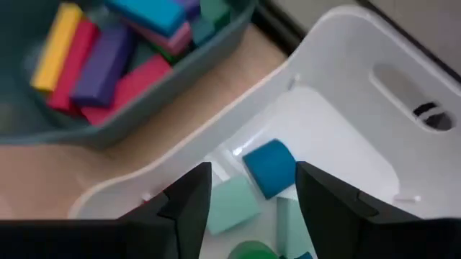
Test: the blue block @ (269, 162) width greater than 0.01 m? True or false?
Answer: true
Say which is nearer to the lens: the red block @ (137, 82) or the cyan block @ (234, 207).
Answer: The cyan block is in front.
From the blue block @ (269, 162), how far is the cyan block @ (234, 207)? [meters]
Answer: ~0.040 m
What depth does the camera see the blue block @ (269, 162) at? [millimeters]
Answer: I'd say 166 mm.
